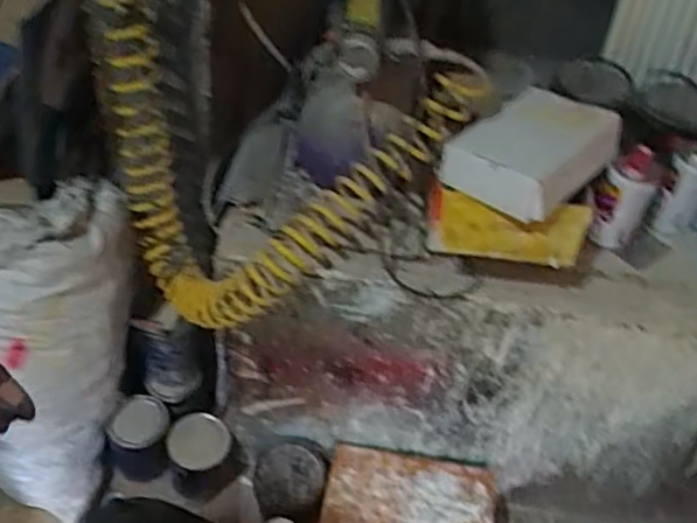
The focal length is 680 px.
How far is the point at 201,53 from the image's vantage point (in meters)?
0.948

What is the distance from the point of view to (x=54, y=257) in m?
0.977

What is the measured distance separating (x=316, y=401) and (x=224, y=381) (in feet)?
0.528

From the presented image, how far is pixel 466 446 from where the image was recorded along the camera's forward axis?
119.0 cm

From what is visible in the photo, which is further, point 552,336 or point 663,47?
point 663,47

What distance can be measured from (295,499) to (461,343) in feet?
1.387

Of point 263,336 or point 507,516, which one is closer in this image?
point 263,336

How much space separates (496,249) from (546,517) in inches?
26.07

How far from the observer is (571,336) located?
3.161ft

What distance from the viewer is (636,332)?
945 mm

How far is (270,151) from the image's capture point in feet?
3.685

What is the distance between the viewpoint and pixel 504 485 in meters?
1.267

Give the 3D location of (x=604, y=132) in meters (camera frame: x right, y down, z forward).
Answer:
(0.353, -0.179, 0.949)

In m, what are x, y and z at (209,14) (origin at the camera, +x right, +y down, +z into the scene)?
(-0.190, -0.337, 0.920)

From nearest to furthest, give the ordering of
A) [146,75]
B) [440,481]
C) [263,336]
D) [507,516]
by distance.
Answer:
[146,75] < [263,336] < [440,481] < [507,516]

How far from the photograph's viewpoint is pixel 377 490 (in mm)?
1168

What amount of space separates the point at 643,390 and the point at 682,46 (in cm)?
65.9

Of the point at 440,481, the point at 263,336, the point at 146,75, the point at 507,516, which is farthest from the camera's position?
the point at 507,516

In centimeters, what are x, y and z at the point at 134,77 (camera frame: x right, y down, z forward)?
(-29.7, -25.5, 93.1)

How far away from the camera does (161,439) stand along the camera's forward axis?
47.74 inches

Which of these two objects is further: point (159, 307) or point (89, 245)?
point (159, 307)

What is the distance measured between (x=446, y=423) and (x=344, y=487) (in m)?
0.209

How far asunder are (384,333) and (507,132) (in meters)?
0.338
